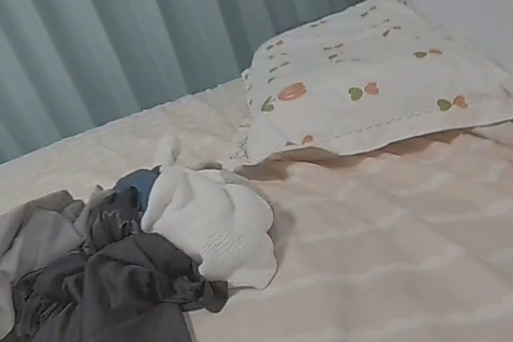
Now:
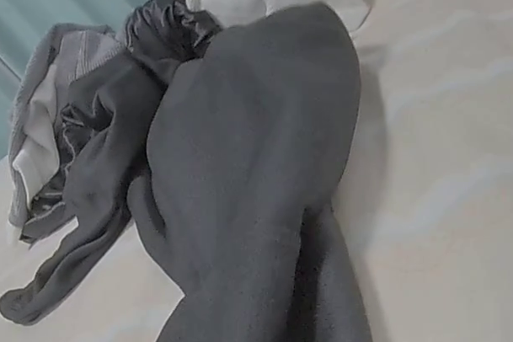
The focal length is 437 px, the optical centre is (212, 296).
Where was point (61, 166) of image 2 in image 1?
[15, 327]
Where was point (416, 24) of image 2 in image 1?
[303, 318]
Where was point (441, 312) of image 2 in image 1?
out of view
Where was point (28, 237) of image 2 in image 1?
out of view
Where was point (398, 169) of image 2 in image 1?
out of view
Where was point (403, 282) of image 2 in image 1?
out of view
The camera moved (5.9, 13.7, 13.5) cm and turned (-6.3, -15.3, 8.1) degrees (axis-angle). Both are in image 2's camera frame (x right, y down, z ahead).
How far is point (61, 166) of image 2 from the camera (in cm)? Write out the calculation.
In image 1: (15, 327)
Lens distortion: too large to triangulate
Depth by eye ≈ 42.2 cm
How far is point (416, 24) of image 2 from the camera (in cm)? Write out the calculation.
In image 1: (303, 318)
Lens distortion: too large to triangulate
Depth by eye ≈ 24.7 cm
